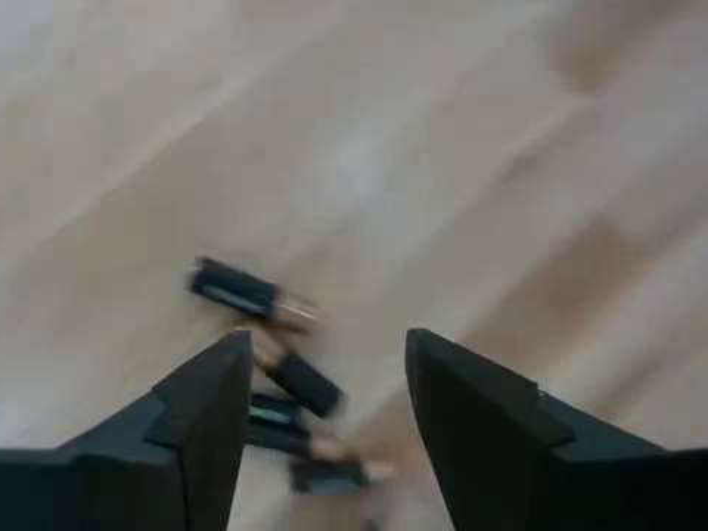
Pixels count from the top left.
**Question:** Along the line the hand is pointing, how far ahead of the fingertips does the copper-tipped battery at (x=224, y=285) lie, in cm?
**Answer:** 7

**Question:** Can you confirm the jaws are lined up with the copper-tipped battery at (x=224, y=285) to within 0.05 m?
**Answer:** yes

